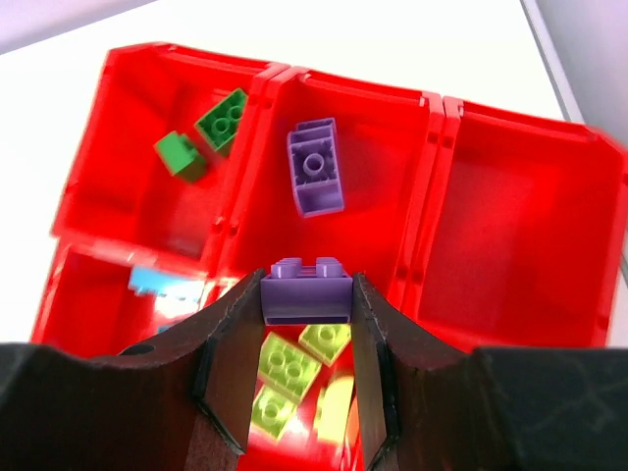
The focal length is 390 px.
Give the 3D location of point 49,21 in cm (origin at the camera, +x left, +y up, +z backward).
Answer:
(24.9, 19.4, -34.9)

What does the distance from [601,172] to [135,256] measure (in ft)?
1.026

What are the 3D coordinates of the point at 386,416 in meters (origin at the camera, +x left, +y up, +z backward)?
(-0.010, -0.029, -0.062)

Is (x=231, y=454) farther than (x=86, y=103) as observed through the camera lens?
No

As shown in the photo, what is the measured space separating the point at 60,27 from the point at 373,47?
0.292m

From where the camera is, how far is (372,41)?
335 millimetres

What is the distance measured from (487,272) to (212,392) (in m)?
0.278

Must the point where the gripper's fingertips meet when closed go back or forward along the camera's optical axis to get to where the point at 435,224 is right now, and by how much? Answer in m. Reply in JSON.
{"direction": "forward", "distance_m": 0.090}

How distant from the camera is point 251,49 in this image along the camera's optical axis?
1.129 feet

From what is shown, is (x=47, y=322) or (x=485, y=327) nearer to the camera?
(x=47, y=322)

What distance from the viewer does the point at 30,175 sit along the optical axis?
0.351m

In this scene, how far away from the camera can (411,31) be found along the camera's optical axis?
332 millimetres

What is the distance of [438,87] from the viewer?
0.327m

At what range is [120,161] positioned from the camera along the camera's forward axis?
29.4cm

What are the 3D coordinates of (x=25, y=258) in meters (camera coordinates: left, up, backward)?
(0.268, -0.023, -0.345)

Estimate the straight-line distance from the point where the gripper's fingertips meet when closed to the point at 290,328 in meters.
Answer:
0.176

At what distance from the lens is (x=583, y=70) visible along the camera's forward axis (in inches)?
12.44

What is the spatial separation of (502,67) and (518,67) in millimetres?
13

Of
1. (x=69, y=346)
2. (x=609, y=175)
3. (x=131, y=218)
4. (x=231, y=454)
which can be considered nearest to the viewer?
(x=231, y=454)

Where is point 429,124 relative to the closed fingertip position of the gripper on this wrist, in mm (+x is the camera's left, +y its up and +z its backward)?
(-74, 89, -98)

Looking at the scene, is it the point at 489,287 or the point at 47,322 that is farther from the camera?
the point at 489,287

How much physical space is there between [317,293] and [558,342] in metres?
0.195

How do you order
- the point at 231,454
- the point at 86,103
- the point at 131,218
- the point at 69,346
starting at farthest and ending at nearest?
the point at 86,103 → the point at 131,218 → the point at 69,346 → the point at 231,454

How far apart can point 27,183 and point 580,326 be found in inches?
17.94

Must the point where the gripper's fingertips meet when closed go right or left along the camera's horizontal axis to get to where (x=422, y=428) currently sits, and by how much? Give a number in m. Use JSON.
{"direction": "right", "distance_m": 0.019}

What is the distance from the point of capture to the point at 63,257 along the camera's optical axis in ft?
0.845

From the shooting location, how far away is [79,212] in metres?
0.265
